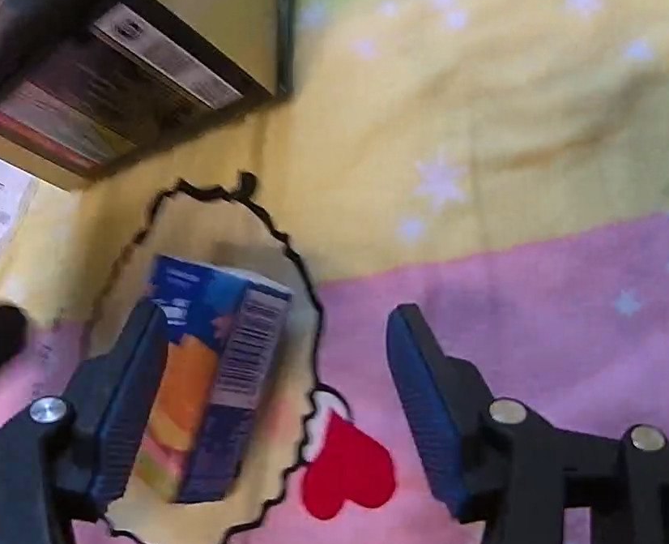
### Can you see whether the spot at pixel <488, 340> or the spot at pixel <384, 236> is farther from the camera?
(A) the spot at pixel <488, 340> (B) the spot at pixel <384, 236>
B

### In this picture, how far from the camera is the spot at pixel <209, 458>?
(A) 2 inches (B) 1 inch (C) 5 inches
C

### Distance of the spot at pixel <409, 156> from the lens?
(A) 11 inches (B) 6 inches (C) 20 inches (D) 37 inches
B

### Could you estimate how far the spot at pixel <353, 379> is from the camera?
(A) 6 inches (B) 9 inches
A

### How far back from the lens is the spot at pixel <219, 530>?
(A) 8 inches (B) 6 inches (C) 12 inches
B

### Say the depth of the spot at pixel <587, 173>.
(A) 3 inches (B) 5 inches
B

